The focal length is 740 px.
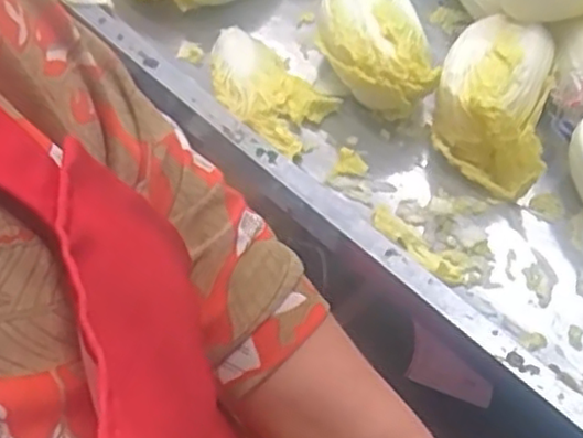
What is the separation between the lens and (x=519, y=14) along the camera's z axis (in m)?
0.600

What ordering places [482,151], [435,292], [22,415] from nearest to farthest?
[22,415] < [435,292] < [482,151]

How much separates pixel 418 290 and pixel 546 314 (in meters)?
0.096

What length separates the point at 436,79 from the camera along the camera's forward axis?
0.597 metres

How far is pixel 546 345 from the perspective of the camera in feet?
1.635

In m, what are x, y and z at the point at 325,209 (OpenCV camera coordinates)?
(0.026, -0.005, 0.546)

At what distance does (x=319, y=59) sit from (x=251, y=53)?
0.061m

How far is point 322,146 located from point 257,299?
0.952 ft

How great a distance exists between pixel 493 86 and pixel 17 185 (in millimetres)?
429

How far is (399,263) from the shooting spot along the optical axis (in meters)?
0.520

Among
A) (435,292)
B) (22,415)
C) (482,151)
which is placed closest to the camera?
(22,415)

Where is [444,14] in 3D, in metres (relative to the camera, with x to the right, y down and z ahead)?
(0.145, -0.188, 0.715)

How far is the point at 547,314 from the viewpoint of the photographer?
516 mm

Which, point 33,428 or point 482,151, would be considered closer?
point 33,428

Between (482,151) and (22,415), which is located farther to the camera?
(482,151)

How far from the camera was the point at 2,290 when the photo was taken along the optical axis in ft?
0.662

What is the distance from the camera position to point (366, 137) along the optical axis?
62.6cm

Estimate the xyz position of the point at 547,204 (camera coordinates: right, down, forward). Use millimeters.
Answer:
(199, -9, 571)

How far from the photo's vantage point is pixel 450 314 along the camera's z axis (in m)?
0.493

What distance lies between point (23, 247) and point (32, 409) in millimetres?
45

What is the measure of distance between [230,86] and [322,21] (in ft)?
0.308

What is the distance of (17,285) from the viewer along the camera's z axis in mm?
206
